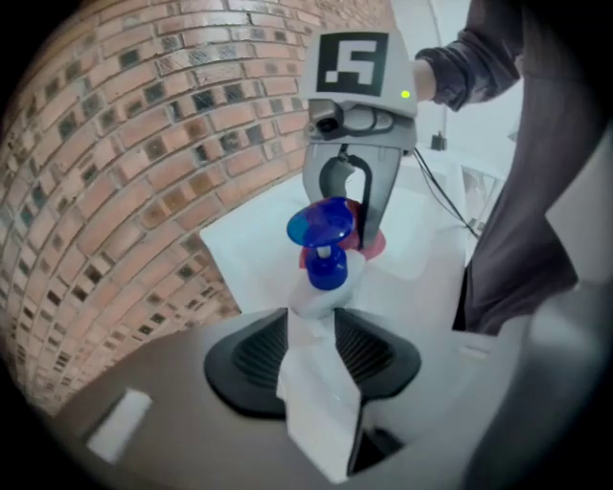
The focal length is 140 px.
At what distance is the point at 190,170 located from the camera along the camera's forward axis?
26.3cm

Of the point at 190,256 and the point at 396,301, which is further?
the point at 190,256

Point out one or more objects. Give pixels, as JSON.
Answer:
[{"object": "blue-pumped soap dispenser", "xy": [324, 254]}]

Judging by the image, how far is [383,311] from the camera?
0.187 meters

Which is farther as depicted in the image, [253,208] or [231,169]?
[253,208]

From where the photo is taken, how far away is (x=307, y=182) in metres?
0.150

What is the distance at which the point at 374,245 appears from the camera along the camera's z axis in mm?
155

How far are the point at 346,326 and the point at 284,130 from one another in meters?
0.511

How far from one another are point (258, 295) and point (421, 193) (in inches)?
20.70

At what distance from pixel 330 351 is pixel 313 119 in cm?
24.9

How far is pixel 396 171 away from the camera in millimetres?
107

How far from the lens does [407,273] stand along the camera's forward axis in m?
0.217

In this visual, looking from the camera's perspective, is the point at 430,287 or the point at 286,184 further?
the point at 286,184

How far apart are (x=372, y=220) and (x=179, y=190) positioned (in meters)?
0.403

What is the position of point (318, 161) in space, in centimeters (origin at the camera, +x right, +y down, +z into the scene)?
(1.0, -8.2, 13.5)

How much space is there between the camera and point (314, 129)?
0.381ft

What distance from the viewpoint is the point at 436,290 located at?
0.177 m

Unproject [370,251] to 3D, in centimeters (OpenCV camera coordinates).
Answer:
(6.9, 1.0, 15.5)
